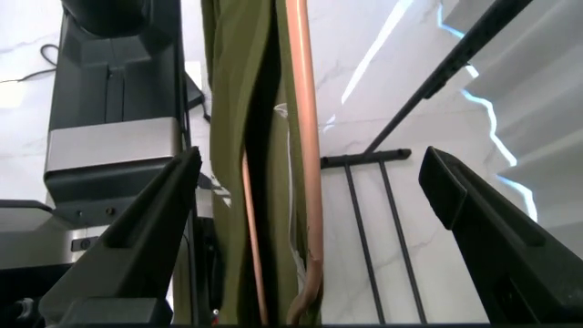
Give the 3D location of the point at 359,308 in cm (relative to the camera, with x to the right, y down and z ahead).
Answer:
(23.1, 47.8, 96.9)

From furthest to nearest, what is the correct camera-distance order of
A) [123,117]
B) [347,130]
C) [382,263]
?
[347,130]
[382,263]
[123,117]

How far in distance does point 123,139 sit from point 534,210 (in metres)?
1.422

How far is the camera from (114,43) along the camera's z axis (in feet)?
1.162

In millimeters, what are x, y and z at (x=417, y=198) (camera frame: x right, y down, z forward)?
(492, 132, 1128)

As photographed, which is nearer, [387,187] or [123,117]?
[123,117]

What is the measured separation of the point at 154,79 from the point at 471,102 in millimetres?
1383

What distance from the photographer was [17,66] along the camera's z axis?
3.464 ft

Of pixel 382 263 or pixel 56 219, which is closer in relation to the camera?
pixel 56 219

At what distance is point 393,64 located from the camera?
4.388 ft

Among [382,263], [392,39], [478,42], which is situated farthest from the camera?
[392,39]

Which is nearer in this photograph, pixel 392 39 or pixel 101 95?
pixel 101 95

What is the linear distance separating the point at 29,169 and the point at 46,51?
1.542 ft

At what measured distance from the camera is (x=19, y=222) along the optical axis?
28.5 cm

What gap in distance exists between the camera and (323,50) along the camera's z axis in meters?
1.315

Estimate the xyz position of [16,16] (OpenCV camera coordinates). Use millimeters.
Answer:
(-1050, -566, 1122)

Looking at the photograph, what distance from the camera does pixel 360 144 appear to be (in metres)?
1.181

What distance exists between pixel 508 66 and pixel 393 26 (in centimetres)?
52.7

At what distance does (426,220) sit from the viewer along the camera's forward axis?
110.1 cm

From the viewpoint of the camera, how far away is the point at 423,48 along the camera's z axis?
54.68 inches

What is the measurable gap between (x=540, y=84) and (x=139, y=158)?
53.35 inches

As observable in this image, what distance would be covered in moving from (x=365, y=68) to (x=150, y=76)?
112.8 centimetres

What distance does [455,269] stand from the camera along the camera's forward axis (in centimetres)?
104.9
